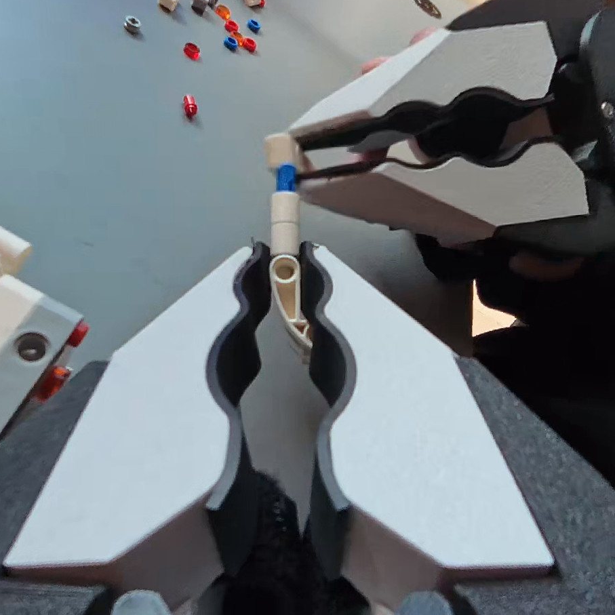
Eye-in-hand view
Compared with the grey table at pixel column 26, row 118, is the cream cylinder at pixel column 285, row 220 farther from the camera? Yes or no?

no

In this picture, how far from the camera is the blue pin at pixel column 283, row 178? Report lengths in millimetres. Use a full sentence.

The camera sees the blue pin at pixel column 283, row 178 at a depth of 142mm.

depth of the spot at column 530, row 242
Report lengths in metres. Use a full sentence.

The camera sees the spot at column 530, row 242 at a depth of 0.173m.

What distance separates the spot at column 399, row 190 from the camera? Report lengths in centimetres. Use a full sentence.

The camera is separated from the spot at column 399, row 190 by 15.4cm.

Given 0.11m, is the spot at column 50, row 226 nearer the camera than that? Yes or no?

no

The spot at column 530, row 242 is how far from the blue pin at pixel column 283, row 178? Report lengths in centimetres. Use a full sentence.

The 3D distance between the blue pin at pixel column 283, row 178 and the spot at column 530, row 242 comes to 8.3cm.

